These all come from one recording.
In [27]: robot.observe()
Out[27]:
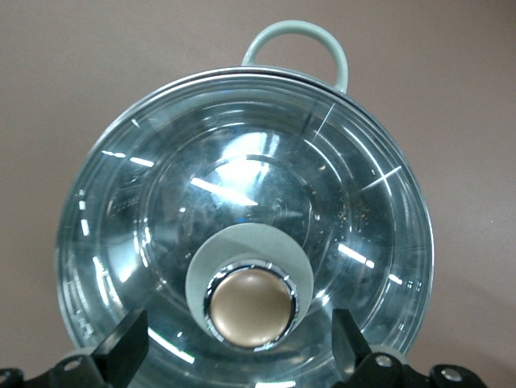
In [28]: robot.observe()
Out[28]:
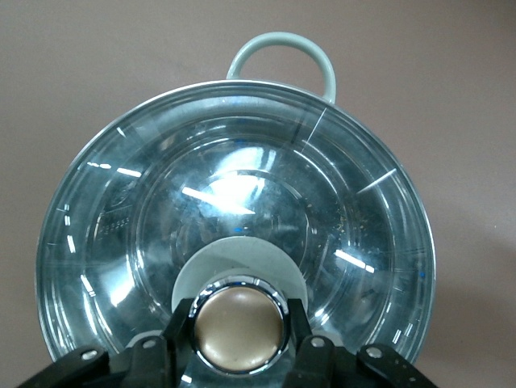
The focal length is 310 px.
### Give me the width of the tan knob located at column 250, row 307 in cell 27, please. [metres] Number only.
0.038

